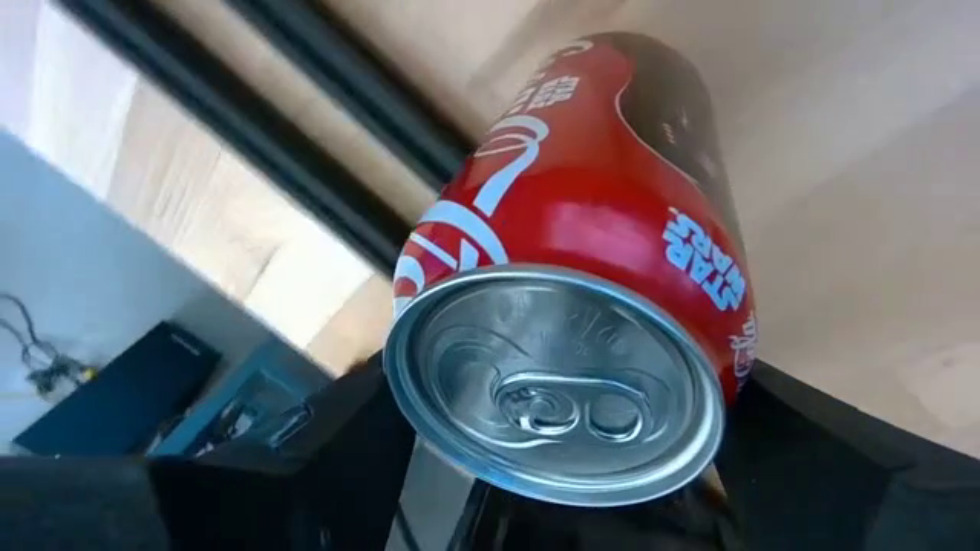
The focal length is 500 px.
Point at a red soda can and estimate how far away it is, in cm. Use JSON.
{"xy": [570, 346], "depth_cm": 7.5}
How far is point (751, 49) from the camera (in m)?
0.159
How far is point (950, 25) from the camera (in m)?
0.143
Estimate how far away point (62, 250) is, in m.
1.767
